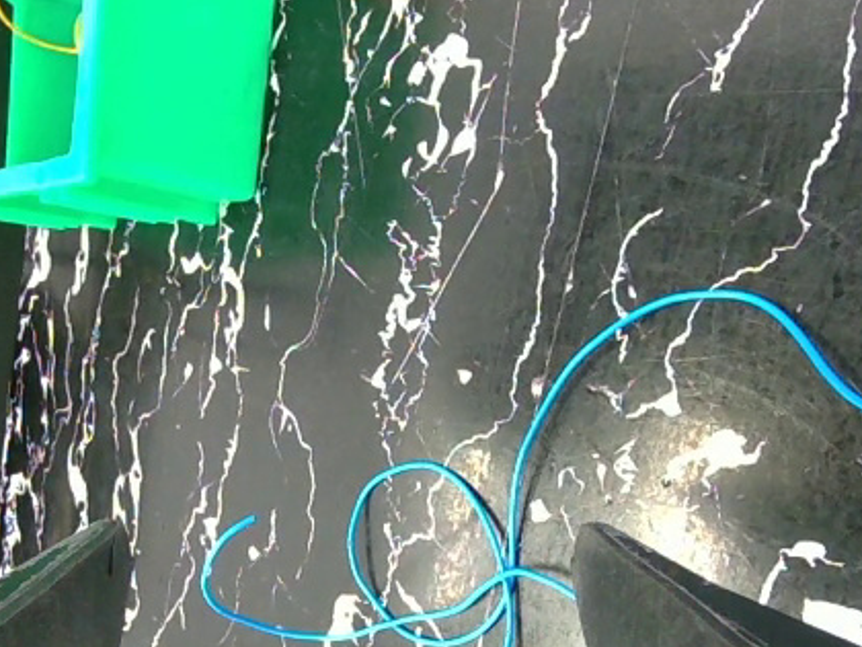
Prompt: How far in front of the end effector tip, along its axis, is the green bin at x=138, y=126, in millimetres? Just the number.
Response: 179

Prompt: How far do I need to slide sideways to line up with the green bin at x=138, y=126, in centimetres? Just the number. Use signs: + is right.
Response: -7.4

